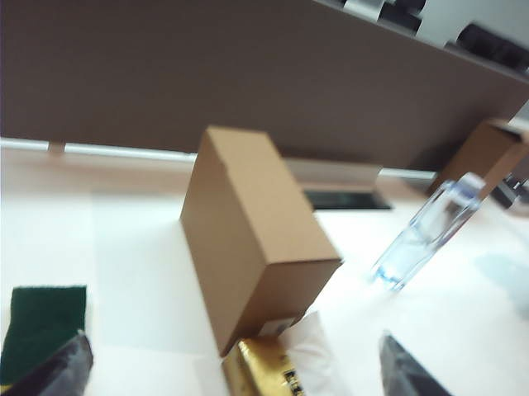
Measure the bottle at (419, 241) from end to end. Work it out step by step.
Actual size: about 23.0 cm
Opposite edges: (383, 282), (478, 176)
Size in the image = sqrt((478 - 383)^2 + (282 - 176)^2) = 142 px
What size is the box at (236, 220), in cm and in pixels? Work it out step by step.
Actual size: about 24.7 cm
Opposite edges: (200, 146), (285, 318)
Size in the image = sqrt((285 - 200)^2 + (318 - 146)^2) = 192 px
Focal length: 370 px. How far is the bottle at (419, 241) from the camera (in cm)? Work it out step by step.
Depth = focal length * actual size / size in the image = 370 * 23.0 / 142 = 59.9 cm
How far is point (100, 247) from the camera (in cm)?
49.7
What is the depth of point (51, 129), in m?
0.566
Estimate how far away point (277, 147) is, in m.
0.774
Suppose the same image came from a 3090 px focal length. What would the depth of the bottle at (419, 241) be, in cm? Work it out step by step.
Depth = focal length * actual size / size in the image = 3090 * 23.0 / 142 = 500.5 cm
